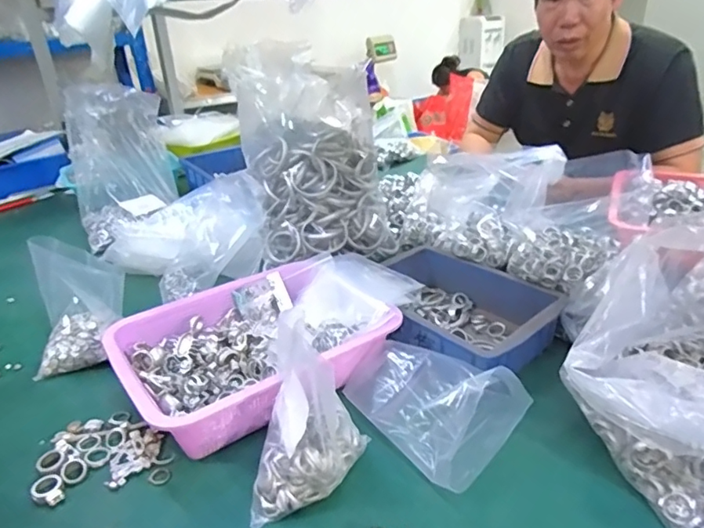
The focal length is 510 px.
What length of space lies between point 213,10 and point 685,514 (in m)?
1.201

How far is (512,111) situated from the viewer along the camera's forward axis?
125.7 cm

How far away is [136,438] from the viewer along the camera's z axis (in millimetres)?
544

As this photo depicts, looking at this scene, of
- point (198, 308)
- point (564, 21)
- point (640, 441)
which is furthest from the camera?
point (564, 21)

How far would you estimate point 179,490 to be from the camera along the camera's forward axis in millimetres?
491

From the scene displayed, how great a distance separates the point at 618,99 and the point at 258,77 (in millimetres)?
1044

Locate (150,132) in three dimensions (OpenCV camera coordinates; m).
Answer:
(-0.422, -0.276, 1.073)

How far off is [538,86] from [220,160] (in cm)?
79.6

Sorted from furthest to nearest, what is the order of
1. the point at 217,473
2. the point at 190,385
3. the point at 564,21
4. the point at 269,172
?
the point at 564,21 → the point at 269,172 → the point at 190,385 → the point at 217,473

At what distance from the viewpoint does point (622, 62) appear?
105.0cm

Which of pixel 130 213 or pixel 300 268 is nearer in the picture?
pixel 300 268

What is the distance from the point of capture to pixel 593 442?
52.3 cm

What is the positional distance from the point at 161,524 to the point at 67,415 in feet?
0.646

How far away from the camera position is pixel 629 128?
1081mm

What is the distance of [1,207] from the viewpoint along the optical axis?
4.042 feet

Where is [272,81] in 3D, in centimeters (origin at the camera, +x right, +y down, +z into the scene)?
(-25.5, -58.8, 165.0)

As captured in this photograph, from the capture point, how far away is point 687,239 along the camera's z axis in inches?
18.25

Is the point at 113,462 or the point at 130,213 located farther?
the point at 130,213

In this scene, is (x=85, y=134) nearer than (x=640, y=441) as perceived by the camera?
No

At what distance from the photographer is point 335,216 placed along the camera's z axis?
0.779 metres

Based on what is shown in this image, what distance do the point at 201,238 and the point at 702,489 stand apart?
70.0cm

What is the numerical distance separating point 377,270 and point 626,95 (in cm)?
73.0

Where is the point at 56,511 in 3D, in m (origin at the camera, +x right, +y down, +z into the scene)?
(-0.272, 0.228, 0.474)
